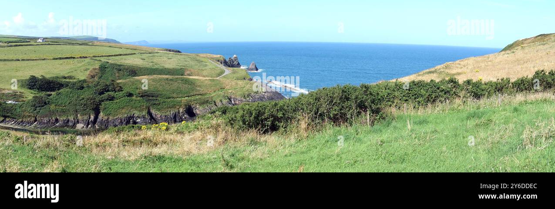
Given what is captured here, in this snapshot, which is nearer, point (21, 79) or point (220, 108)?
point (220, 108)

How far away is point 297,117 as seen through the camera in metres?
10.7

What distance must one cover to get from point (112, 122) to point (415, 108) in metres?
61.1

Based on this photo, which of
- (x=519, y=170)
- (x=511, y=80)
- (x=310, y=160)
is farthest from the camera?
(x=511, y=80)

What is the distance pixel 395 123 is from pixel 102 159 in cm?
758

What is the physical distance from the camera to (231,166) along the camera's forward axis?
6.60 meters

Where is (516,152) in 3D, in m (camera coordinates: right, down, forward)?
(4.35, 0.87, 6.16)

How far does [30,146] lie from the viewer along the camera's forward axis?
8541mm

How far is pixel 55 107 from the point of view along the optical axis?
63931 mm

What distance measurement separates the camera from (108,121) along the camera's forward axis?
6251 cm

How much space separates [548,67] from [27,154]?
112ft

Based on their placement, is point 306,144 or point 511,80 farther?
point 511,80

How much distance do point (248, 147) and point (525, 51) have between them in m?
50.4

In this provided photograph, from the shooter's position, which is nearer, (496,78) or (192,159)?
(192,159)

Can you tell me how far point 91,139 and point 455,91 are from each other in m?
13.8

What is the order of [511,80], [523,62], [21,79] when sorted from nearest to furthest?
[511,80] → [523,62] → [21,79]

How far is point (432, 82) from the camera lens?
46.9ft

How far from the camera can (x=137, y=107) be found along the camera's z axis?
64.8 m

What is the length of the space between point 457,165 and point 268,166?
340cm

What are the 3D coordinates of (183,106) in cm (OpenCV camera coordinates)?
(-1848, 39, 6648)

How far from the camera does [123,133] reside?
12754 millimetres

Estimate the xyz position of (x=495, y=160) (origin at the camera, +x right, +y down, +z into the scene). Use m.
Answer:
(3.81, 0.98, 5.92)

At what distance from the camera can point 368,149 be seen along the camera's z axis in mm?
7211
